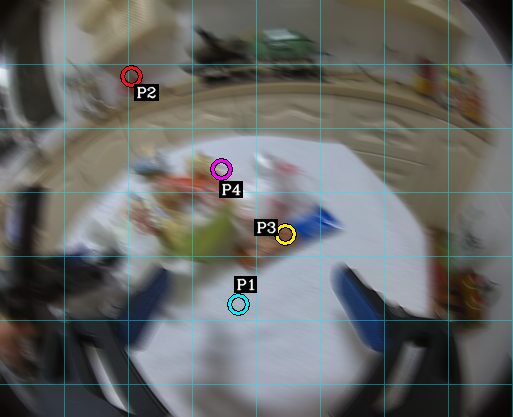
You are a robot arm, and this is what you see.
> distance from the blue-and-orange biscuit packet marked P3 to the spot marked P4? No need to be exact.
Somewhere around 179 millimetres.
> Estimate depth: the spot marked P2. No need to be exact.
Approximately 1258 millimetres.
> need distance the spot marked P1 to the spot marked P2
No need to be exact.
My estimate is 2039 millimetres.
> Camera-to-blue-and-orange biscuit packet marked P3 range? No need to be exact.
Its depth is about 190 millimetres.
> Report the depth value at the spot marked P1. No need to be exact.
That's 160 millimetres.
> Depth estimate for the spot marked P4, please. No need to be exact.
Its depth is about 321 millimetres.
